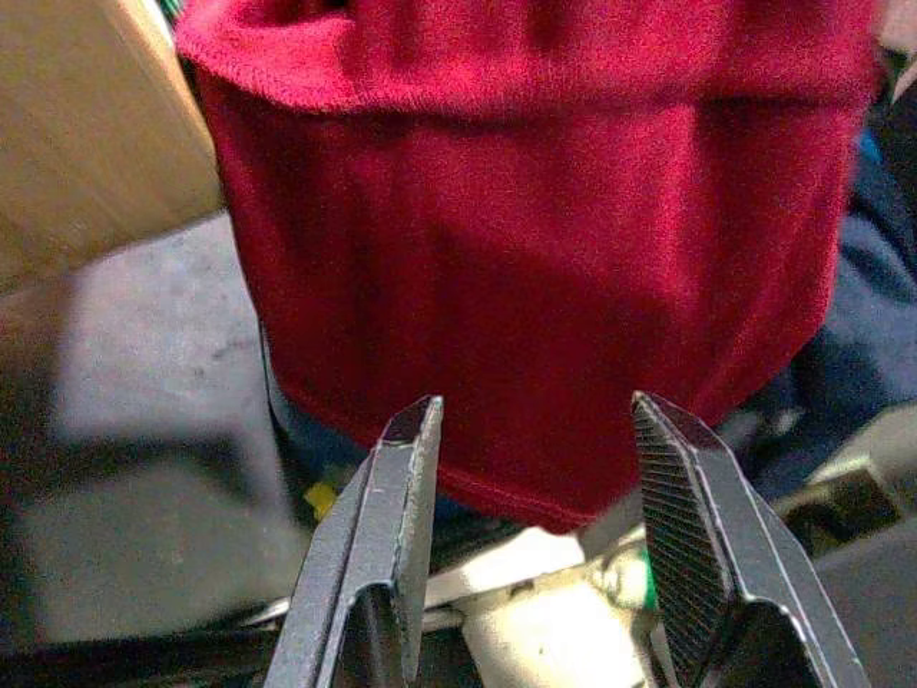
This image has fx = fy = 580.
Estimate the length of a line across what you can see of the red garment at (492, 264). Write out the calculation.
True span: about 17.0 cm
Edge pixels: (242, 264), (833, 264)
Span in pixels = 833 - 242 = 591 px
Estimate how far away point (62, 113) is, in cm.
13.5
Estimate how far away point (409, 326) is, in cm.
17.6
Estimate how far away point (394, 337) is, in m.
0.180
